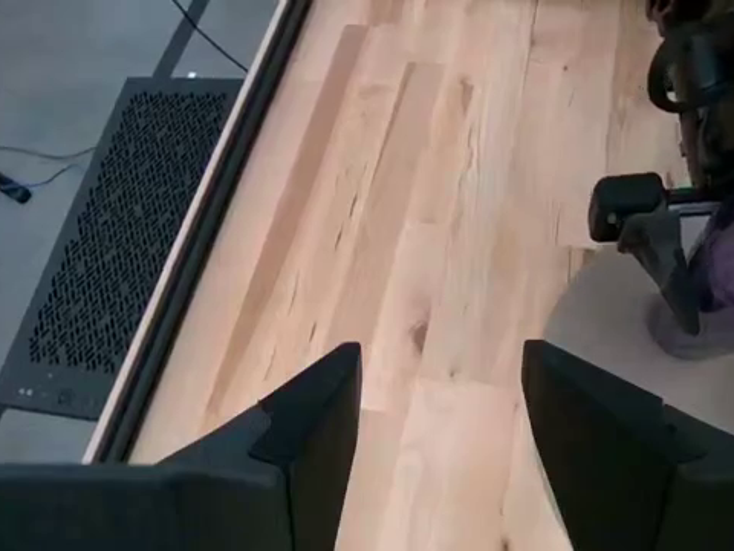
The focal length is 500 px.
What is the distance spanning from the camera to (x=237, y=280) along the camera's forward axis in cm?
48.9

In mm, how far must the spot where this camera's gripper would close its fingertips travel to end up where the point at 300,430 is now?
50

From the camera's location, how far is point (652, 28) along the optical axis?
1.703ft

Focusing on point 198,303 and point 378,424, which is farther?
point 198,303

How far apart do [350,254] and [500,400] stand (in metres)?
0.19

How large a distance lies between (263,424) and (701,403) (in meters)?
0.42

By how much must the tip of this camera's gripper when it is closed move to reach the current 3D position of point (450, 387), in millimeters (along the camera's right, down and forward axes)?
(53, 75, 305)

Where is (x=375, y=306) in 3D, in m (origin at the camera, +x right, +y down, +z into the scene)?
(0.008, 0.029, 0.454)

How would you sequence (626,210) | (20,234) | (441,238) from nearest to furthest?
(626,210), (441,238), (20,234)

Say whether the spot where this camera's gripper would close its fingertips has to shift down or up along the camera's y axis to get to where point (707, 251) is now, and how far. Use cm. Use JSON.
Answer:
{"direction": "up", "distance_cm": 3.4}

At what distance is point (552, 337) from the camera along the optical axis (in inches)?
16.22

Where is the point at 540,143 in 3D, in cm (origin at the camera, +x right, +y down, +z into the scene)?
(17.5, -13.3, 48.9)

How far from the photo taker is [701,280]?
28.3cm

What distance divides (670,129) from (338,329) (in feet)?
1.24

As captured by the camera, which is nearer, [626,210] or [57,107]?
[626,210]

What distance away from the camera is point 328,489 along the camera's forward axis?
7.7cm

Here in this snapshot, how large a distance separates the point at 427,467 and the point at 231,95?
2.381 ft

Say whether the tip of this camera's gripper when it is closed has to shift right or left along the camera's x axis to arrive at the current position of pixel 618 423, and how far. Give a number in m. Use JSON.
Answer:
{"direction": "right", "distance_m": 0.018}

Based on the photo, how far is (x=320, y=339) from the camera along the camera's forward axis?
45.1cm

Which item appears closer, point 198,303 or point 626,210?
point 626,210

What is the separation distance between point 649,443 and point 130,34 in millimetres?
2305

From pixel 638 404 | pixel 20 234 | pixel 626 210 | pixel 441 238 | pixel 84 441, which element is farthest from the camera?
pixel 20 234

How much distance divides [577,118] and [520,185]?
0.10 metres

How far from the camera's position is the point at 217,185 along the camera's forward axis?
526 mm

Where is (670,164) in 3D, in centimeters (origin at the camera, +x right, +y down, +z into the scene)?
(29.1, -10.6, 45.4)

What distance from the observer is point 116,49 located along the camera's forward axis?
6.317 ft

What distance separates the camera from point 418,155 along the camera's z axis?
1.671 ft
